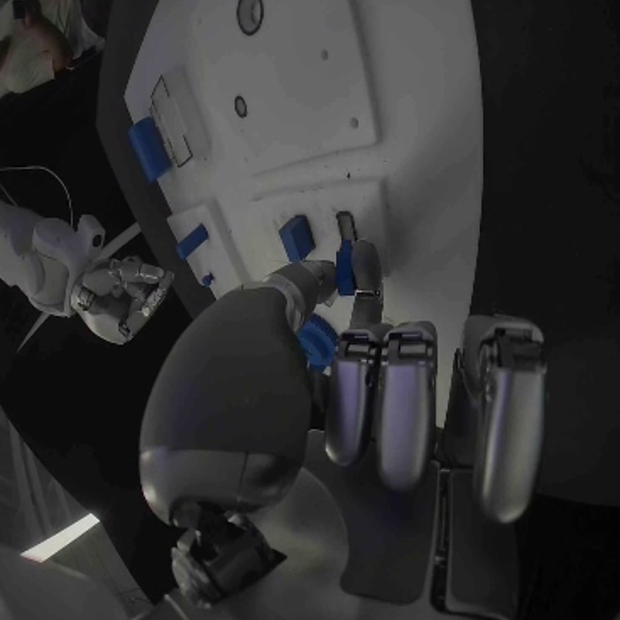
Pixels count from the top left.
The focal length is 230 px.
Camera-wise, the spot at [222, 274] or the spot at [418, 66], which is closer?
The spot at [418, 66]
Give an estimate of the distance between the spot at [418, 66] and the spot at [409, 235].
Approximately 2.9 inches
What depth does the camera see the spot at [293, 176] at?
Approximately 5.9 inches
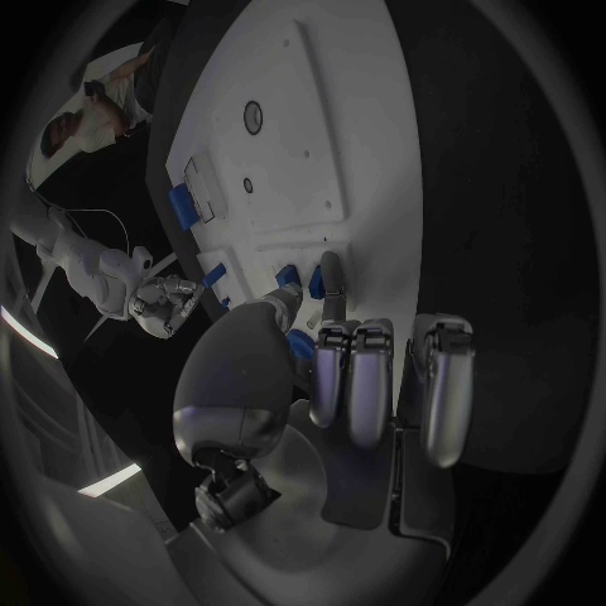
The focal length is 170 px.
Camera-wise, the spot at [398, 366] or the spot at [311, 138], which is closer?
The spot at [311, 138]
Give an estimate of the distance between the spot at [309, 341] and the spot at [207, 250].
Approximately 9.5 inches
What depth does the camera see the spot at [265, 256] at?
Approximately 7.2 inches
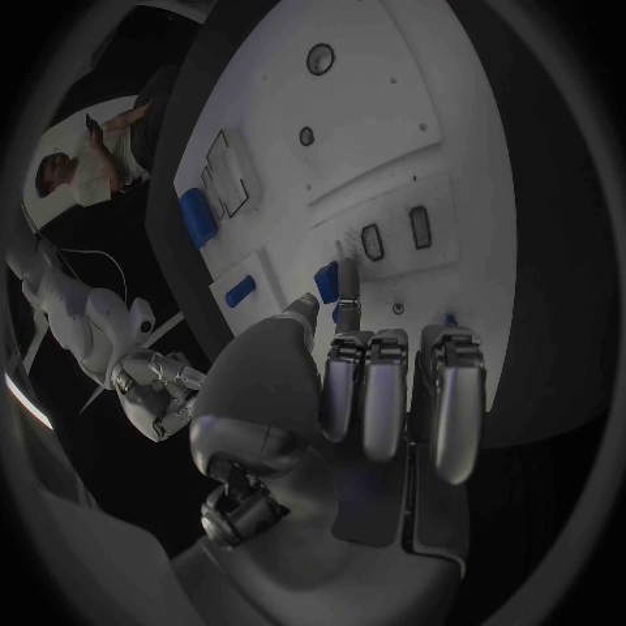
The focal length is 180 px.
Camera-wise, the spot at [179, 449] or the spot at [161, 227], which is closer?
The spot at [161, 227]
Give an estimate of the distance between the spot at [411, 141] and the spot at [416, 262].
Approximately 2.7 inches
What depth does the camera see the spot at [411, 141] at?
Approximately 3.2 inches
